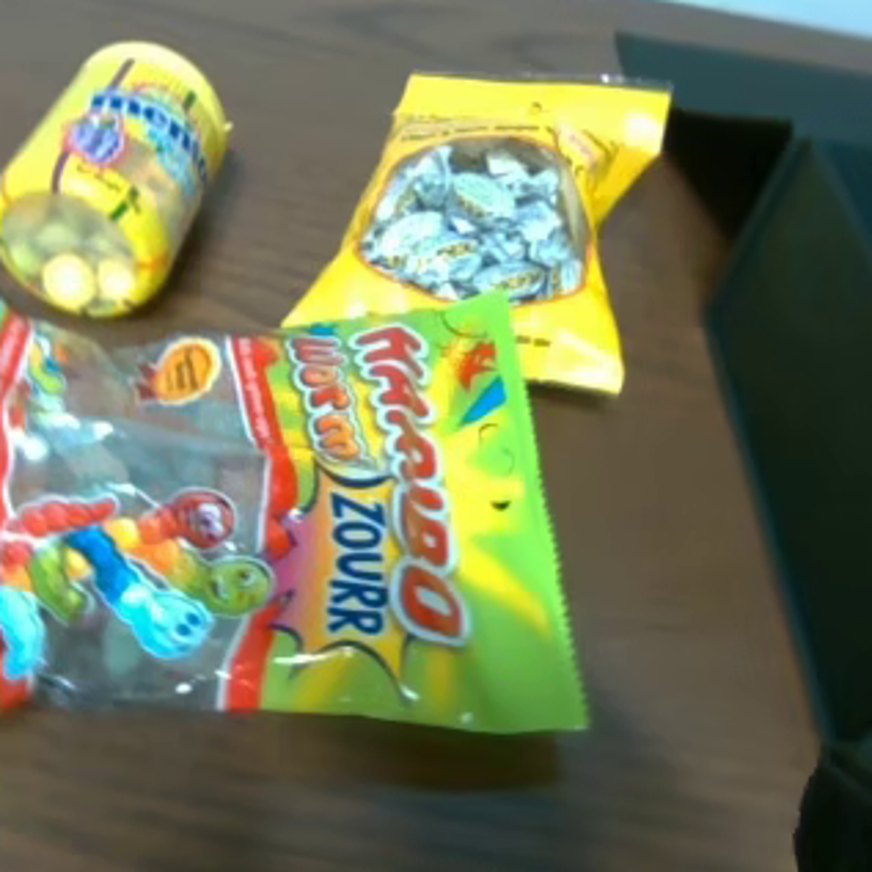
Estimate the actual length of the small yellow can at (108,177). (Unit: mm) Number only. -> 98
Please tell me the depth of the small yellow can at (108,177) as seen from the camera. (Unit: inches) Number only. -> 10.4
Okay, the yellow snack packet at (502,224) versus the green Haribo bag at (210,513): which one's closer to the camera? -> green Haribo bag
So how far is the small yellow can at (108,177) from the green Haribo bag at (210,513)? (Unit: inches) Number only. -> 4.4
